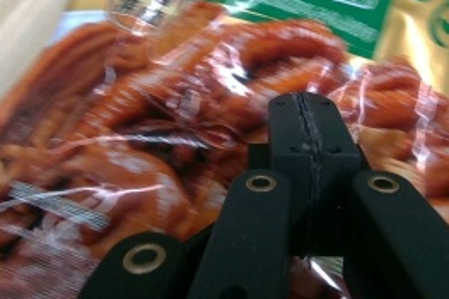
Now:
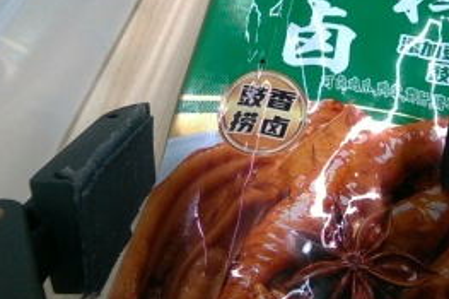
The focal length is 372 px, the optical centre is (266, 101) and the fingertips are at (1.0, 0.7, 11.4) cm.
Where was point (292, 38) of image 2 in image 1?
out of view
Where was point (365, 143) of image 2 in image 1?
[222, 35]
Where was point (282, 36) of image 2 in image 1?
out of view
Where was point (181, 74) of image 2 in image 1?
out of view
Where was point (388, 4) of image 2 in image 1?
out of view
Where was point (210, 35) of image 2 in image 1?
out of view
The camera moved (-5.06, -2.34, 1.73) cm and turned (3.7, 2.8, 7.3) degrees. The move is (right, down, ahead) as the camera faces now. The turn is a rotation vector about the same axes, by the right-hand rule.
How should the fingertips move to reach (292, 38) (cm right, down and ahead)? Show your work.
Match in image 1: out of view, so can't triangulate
Depth by eye ≈ 11.9 cm
Right of the camera = (x − centre x) × depth ÷ focal length = (292 − 266) × 11.9 ÷ 372 = 0.8 cm
Down from the camera = (y − centre y) × depth ÷ focal length = (38 − 101) × 11.9 ÷ 372 = -2.0 cm
From the fingertips = (right, down, depth) − fingertips = (0.8, -2.0, 11.9) − (1.0, 0.7, 11.4) = (-0.2, -2.7, 0.5) cm
If I closed now, would that point be between the fingertips? no
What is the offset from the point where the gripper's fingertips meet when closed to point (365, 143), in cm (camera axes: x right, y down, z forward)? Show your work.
Match in image 1: (222, 35)
Lens distortion: small
Without the rotation = (222, 35) rotated by (-3.7, -2.8, -7.3) degrees = (197, 66)
Disparity in x = 197 − 365 = -168 px
Pixels from centre = 197 − 266 = -69 px
Depth = (focal length × move right − pixels from centre × move ahead) ÷ disparity = (372 × (-5.06) − (-69) × 1.73) ÷ (-168) = (-1882.32 − (-119.37)) ÷ (-168) = -1762.95 ÷ (-168) = 10.5 cm
Right of the camera = (x − centre x) × depth ÷ focal length = (365 − 266) × 10.5 ÷ 372 = 2.8 cm
Down from the camera = (y − centre y) × depth ÷ focal length = (143 − 101) × 10.5 ÷ 372 = 1.2 cm
From the fingertips = (right, down, depth) − fingertips = (2.8, 1.2, 10.5) − (1.0, 0.7, 11.4) = (1.8, 0.5, -0.9) cm
If I closed now, would that point be between the fingertips? yes
